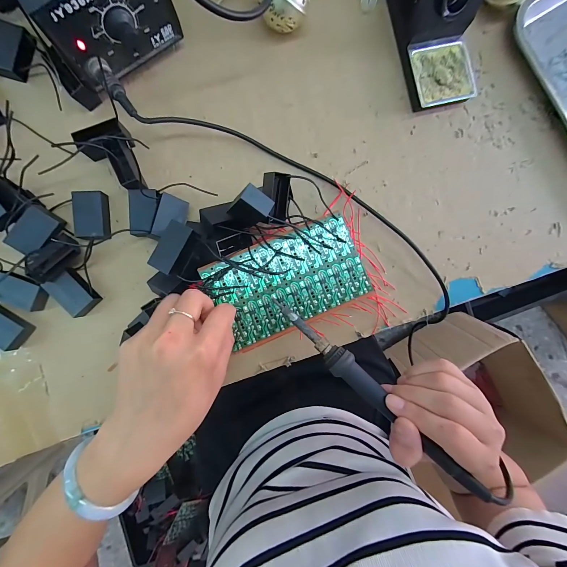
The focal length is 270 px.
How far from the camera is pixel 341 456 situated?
0.311 meters

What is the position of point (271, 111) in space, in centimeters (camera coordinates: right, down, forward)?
(-1.4, -20.1, 31.2)

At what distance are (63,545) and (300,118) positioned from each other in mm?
484

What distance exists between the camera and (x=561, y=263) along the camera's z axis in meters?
0.334

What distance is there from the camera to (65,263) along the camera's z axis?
0.923ft

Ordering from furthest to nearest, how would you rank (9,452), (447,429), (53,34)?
1. (9,452)
2. (53,34)
3. (447,429)

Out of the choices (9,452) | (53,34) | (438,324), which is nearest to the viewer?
(53,34)

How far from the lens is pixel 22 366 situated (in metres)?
0.288

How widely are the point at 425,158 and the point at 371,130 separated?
0.244 ft

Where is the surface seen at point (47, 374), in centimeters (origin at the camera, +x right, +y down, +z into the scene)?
(-25.9, 9.9, 29.4)

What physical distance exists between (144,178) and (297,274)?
20.2cm

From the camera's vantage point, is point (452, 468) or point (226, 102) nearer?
point (452, 468)

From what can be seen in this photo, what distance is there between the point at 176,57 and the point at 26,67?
0.512 ft

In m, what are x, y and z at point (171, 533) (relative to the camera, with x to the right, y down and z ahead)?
(-0.286, 0.637, 0.682)

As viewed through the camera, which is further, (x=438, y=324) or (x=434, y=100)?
(x=438, y=324)

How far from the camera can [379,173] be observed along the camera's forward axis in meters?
0.322

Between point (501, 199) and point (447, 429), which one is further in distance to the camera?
point (501, 199)

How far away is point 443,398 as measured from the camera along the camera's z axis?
0.622ft

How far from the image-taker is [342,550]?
0.194 metres

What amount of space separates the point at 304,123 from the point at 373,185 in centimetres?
11.0

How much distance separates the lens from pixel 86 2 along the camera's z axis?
8.79 inches

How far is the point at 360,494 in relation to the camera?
0.235 meters

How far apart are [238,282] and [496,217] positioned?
32.6 centimetres
